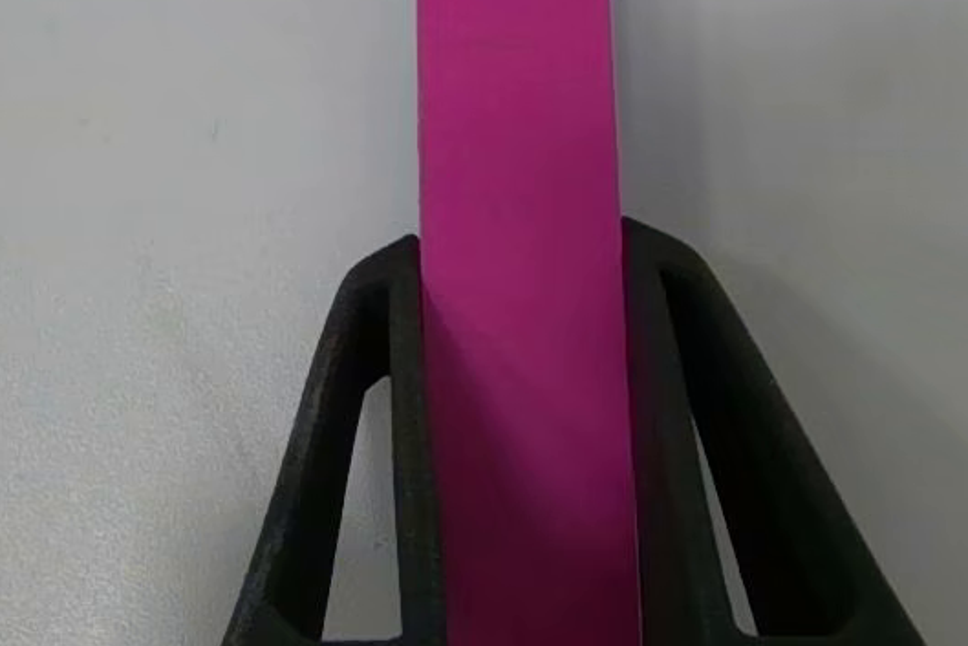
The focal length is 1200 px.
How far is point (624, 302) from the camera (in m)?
0.12
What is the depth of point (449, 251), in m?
0.12
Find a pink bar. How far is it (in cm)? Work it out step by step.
Position in the image: (518, 147)
Edge pixels: (422, 255), (621, 245)
Span in the image = √((621 − 422)² + (255 − 245)²) = 199 px
Real span ≈ 2.0 cm
Depth = focal length × real span / span in the image = 1200 × 2.0 / 199 = 12.1 cm
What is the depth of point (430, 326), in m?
0.12
